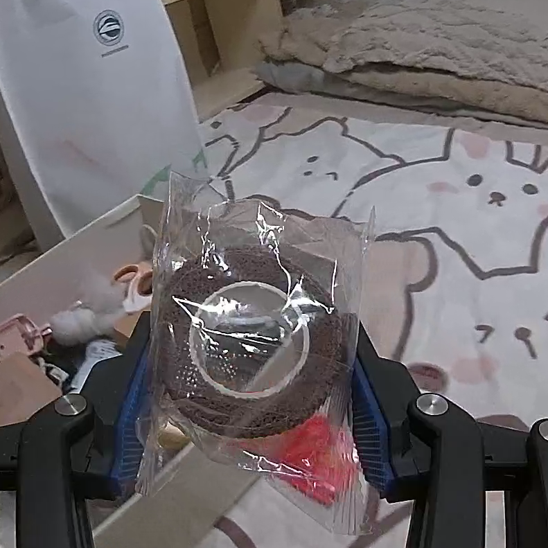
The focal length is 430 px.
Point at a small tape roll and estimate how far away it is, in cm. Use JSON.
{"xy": [233, 414], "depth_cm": 8.2}
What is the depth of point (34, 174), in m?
0.45
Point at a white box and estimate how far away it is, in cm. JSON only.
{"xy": [156, 530], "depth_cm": 19.9}
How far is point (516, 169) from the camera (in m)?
0.54
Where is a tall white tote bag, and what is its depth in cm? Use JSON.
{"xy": [79, 55], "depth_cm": 43.8}
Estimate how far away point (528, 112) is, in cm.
64.1
